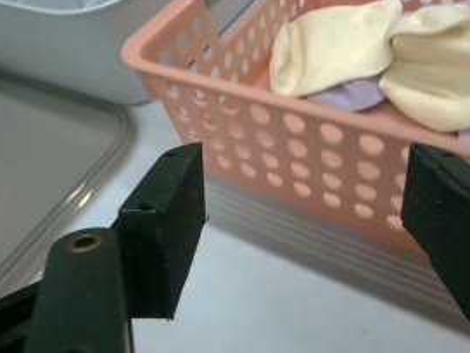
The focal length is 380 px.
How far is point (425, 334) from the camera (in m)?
0.15
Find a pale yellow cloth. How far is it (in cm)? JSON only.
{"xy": [462, 75], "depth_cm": 21.8}
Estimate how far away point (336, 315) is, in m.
0.16
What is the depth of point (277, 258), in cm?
18.1
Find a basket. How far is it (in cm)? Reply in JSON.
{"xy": [315, 154], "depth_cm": 15.3}
